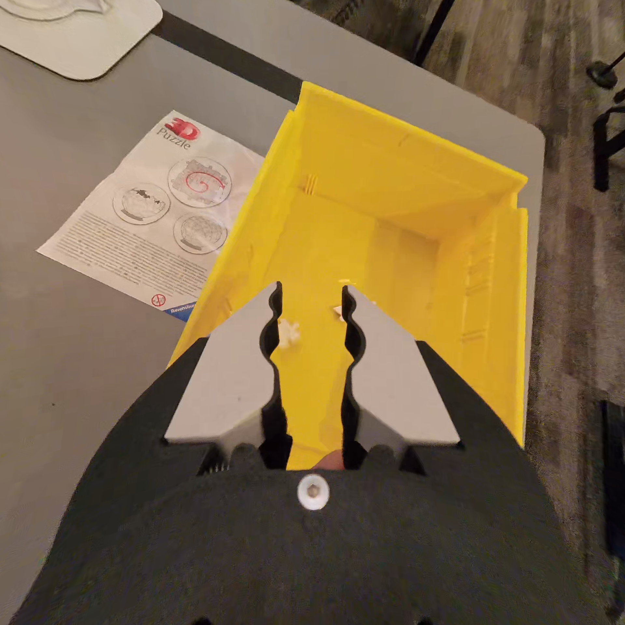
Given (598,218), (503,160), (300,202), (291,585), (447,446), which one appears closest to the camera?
(291,585)

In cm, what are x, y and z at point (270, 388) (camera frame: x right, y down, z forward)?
(-1.2, 2.2, 7.5)

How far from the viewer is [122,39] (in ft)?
1.020

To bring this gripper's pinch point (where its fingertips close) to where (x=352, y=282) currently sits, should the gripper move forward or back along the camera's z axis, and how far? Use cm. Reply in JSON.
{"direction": "forward", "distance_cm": 13.2}

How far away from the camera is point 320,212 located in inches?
11.85

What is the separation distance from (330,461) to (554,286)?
1.594 metres

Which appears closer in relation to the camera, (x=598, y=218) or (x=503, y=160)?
(x=503, y=160)

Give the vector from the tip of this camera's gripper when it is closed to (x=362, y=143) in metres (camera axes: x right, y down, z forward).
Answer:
(0.045, -0.140, 0.088)

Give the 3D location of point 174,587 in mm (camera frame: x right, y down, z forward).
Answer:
(-20, 41, 39)

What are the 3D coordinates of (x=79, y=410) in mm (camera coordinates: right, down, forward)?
(-186, 78, 209)

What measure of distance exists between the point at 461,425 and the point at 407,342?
0.033 metres

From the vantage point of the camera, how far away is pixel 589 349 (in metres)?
1.224

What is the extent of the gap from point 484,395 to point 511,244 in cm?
12.6

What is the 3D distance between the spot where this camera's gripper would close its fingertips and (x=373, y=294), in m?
0.149

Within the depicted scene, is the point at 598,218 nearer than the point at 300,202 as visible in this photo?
No

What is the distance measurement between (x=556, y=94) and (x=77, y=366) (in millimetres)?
2812

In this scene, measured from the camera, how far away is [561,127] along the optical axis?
5.427 feet

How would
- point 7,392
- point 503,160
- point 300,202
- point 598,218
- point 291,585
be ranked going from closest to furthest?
point 291,585 < point 7,392 < point 300,202 < point 503,160 < point 598,218

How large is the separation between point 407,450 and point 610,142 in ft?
8.276

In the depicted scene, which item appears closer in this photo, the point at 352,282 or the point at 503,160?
the point at 352,282

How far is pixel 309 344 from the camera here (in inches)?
10.13

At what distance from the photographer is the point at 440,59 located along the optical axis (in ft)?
5.240

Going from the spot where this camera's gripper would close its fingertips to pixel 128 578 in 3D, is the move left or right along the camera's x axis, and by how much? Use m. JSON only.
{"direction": "left", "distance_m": 0.028}

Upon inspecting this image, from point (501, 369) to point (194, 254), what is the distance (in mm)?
282

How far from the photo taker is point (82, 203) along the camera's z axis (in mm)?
254

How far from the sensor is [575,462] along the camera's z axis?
1056mm

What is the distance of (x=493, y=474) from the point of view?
0.056 m
